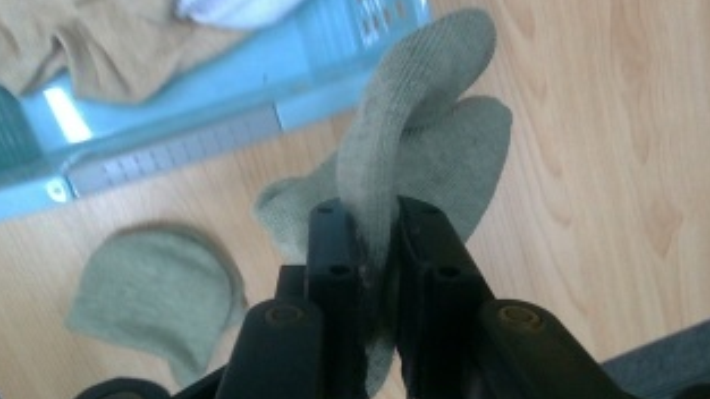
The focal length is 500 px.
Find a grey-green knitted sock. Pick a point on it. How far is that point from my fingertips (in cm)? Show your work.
Where the fingertips would meet: at (362, 246), depth ≈ 11.2 cm
Grey-green knitted sock: at (159, 302), depth ≈ 26.8 cm
Ahead = object depth − fingertip depth = 26.8 − 11.2 = 15.6 cm
Right of the fingertips ≈ -9.8 cm
Down from the fingertips ≈ 4.0 cm
Total distance = √(ahead² + right² + down²) = √(15.6² + (-9.8)² + 4.0²) = 18.9 cm
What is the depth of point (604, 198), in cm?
31.1
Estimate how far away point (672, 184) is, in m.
0.32
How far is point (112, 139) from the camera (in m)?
0.25
